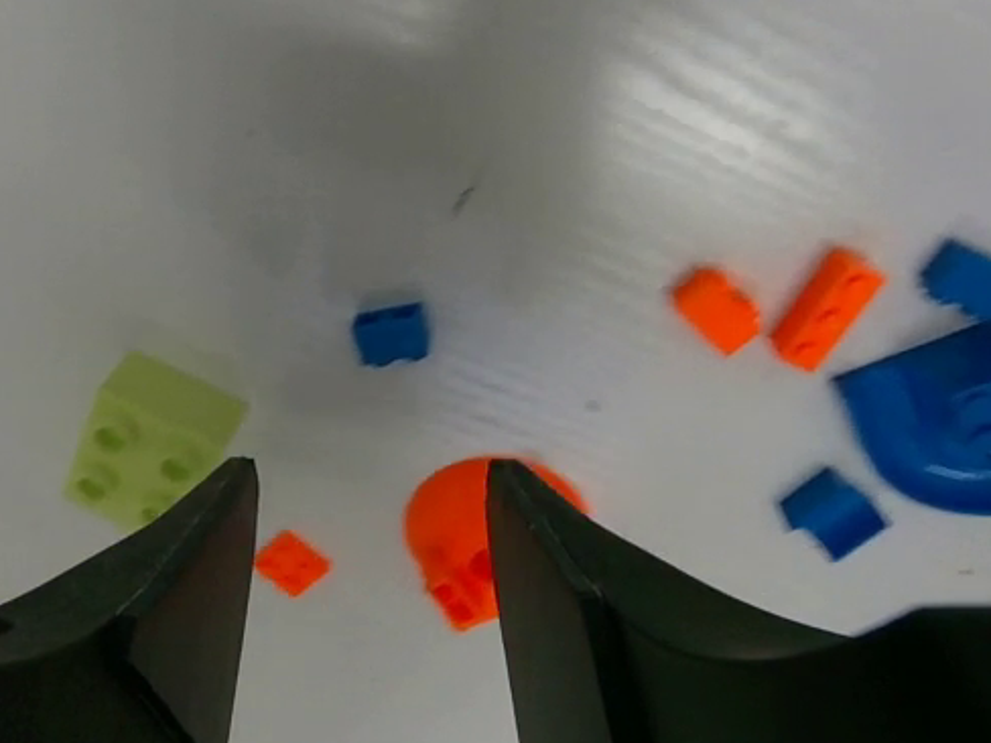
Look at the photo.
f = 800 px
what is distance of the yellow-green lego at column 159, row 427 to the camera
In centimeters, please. about 18.0 cm
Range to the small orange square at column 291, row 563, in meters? about 0.216 m
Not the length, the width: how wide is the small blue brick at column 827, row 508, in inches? about 0.6 in
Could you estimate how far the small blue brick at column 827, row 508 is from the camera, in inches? about 7.2 in
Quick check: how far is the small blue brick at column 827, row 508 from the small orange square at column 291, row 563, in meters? about 0.133 m
